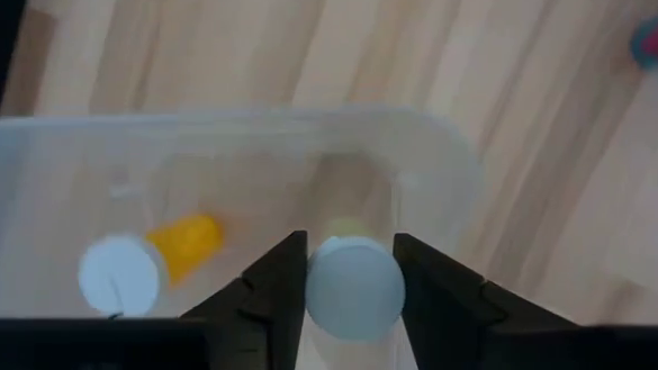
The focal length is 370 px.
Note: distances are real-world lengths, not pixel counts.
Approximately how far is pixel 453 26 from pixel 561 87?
0.06 m

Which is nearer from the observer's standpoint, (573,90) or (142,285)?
(142,285)

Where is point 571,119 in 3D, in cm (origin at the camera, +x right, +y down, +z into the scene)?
(11.0, -3.0, 16.5)

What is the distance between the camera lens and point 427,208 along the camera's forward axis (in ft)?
0.56

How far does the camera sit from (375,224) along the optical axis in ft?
0.56

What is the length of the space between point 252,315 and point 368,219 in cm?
11.6

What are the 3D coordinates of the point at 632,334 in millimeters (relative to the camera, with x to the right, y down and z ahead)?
(29, 14, 35)

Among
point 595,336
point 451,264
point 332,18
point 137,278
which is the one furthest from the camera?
point 332,18

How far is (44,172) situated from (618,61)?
0.27 m

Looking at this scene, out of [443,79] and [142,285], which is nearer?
[142,285]

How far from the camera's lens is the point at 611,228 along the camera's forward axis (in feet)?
0.56

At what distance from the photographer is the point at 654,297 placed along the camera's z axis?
0.17 meters

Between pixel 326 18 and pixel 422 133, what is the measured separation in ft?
0.22

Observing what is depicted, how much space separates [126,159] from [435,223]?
150 mm

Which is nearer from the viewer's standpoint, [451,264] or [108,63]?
[451,264]

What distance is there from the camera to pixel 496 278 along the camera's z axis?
17.3 centimetres

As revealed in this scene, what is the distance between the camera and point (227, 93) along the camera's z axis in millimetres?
168

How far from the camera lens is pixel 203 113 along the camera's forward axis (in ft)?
0.55

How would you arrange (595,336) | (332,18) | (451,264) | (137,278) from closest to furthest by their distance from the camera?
(595,336), (451,264), (137,278), (332,18)

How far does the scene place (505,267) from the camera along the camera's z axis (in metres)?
0.17

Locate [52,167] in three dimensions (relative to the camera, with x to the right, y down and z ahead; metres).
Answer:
(-0.134, -0.009, 0.173)

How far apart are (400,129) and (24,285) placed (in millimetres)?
202

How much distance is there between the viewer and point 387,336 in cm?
17.6
